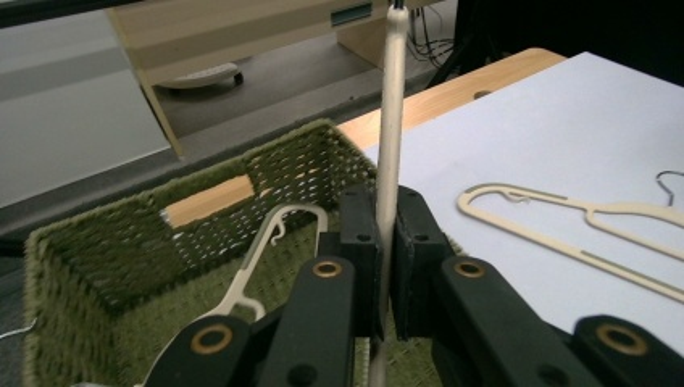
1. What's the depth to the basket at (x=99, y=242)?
285 mm.
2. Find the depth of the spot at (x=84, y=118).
1169 mm.
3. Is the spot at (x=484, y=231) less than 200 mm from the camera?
No.
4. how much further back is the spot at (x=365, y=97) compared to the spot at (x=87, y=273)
1437 mm.
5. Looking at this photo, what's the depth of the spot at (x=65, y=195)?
1285 mm.
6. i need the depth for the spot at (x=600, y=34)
1048 mm.
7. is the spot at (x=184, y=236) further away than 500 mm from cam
No.
